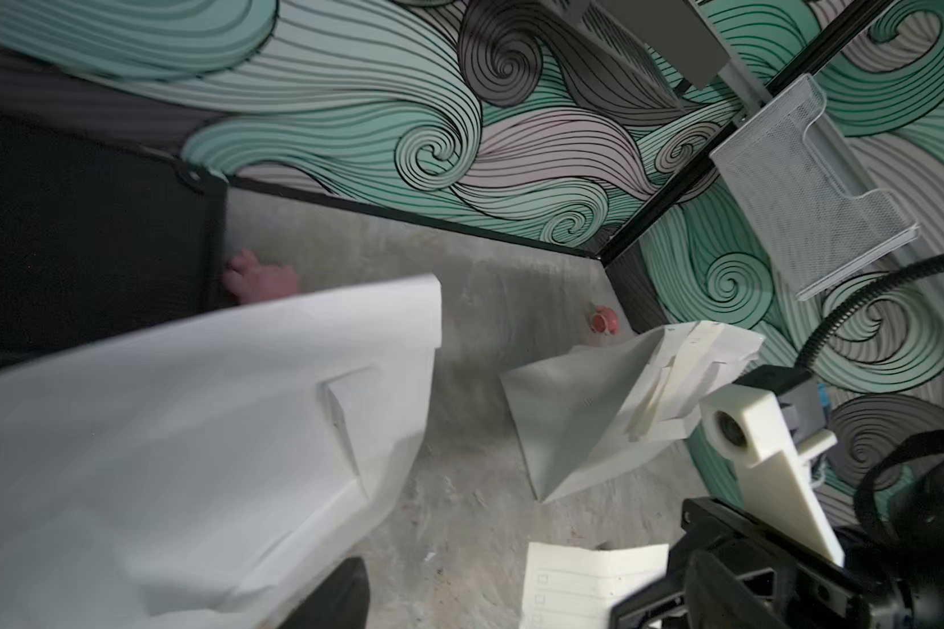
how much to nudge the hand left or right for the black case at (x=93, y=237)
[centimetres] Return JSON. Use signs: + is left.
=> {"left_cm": 32.4}
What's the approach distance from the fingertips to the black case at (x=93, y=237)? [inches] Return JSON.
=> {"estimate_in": 9.0}
